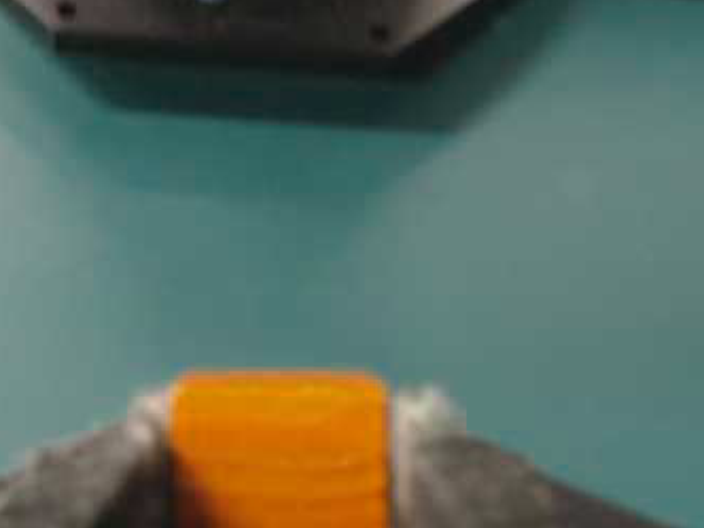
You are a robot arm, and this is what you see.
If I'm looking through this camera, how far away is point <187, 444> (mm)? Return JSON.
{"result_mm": 145}
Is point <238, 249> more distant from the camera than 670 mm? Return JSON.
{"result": false}
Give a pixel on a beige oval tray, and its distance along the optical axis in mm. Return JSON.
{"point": null, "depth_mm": null}
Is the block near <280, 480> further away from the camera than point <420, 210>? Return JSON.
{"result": false}
